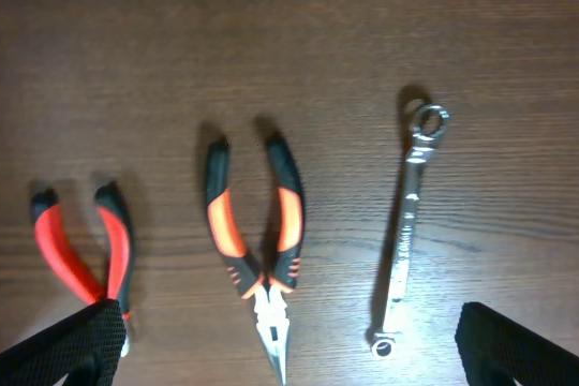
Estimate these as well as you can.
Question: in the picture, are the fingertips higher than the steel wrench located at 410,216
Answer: nope

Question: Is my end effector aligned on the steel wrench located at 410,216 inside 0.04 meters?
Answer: nope

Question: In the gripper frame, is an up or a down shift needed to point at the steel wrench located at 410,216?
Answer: down

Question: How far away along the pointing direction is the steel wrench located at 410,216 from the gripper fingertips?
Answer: 107 millimeters

